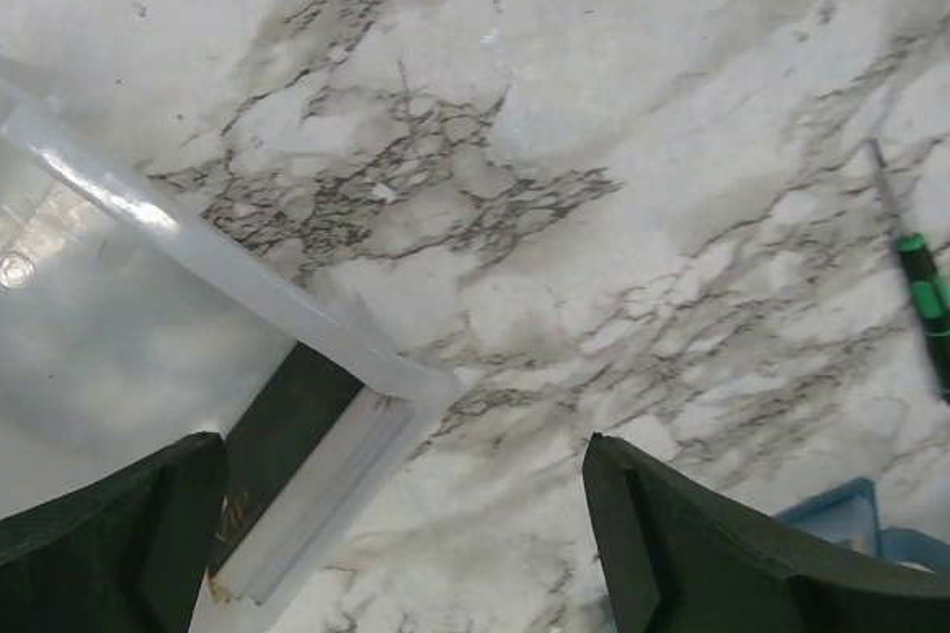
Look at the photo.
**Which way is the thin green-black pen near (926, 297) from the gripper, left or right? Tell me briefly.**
Right for the thin green-black pen near (926, 297).

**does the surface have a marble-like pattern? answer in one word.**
yes

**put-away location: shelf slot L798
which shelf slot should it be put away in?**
it should go in shelf slot L798.

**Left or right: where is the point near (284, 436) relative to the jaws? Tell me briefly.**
Left, as far as I can tell.

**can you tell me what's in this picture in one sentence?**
a gripper's two dark fingers are over a marble-patterned surface with a translucent white bin holding a dark flat item, a green and black screwdriver-like tool, and part of a blue container.

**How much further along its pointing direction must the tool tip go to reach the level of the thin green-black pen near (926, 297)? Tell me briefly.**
0.128m.

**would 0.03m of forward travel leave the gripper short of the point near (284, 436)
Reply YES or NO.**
YES

